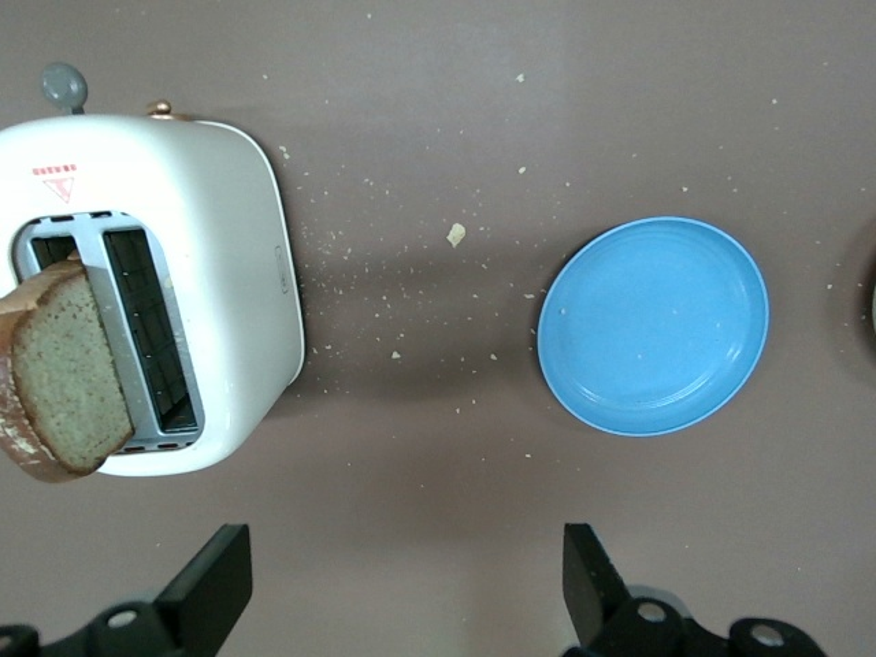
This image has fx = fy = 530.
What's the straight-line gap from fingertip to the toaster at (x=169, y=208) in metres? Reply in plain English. 0.230 metres from the fingertips.
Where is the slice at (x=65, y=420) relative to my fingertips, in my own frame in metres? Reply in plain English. Should be 0.188 metres to the left, 0.007 metres up and 0.112 metres forward.
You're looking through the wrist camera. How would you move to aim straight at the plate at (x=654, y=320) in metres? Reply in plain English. Needs 0.198 metres to the right and 0.047 metres up to point at the plate.
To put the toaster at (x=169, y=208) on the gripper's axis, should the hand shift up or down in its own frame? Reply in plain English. In the gripper's own frame, pointing straight at the toaster at (x=169, y=208) requires the gripper to move up.
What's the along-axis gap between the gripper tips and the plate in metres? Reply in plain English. 0.312 metres more.
